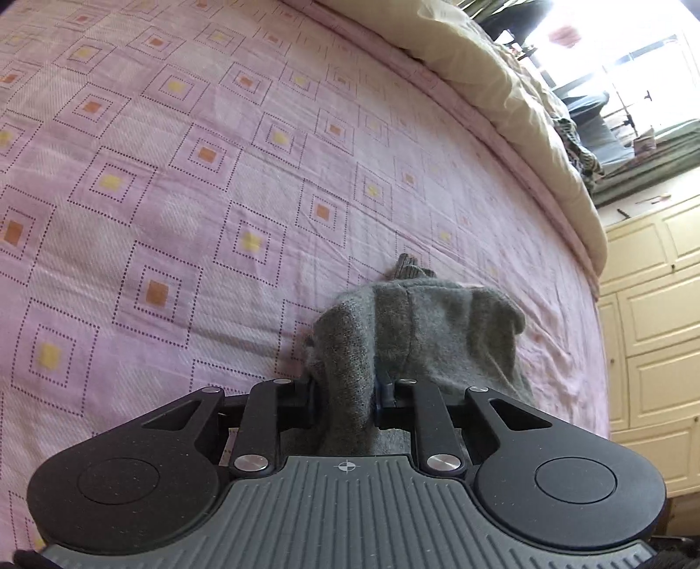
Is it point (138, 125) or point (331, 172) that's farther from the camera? Point (331, 172)
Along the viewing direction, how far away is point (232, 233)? 0.164 m
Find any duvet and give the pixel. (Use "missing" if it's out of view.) (503, 88)
